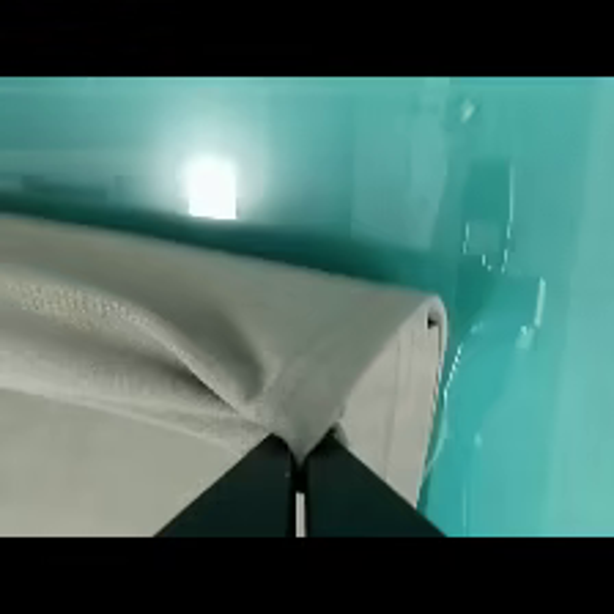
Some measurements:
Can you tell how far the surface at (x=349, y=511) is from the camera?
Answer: 11.2 cm
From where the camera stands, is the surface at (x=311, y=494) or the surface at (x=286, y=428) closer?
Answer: The surface at (x=311, y=494)
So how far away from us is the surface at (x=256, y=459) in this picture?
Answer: 13.8 cm
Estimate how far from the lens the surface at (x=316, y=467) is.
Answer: 13.4 cm
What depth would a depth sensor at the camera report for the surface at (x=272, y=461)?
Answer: 13.7 cm
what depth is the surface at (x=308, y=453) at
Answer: 14.3 cm
